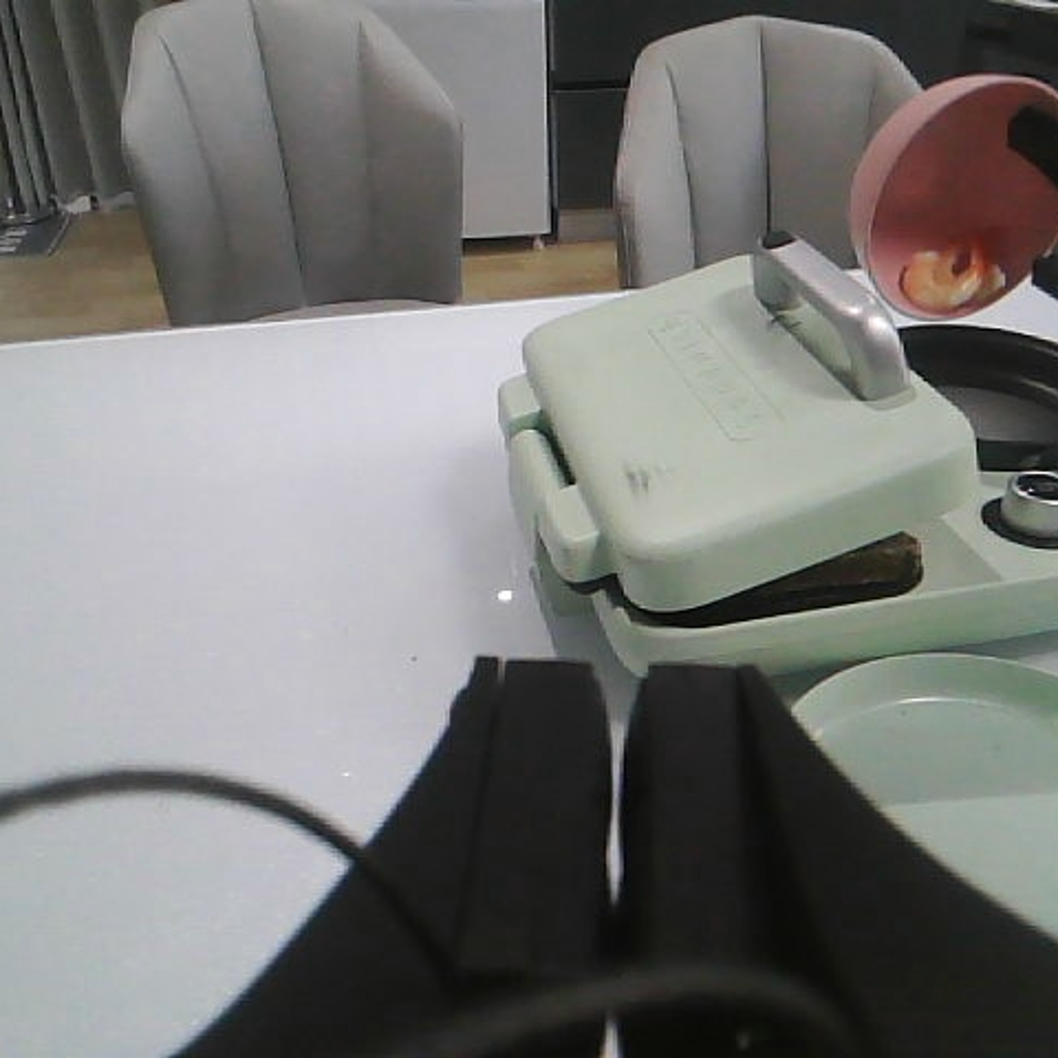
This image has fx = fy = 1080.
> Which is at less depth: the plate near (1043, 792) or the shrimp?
The plate is closer.
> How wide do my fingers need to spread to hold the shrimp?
I'd say 35 millimeters.
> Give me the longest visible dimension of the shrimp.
57 millimeters.
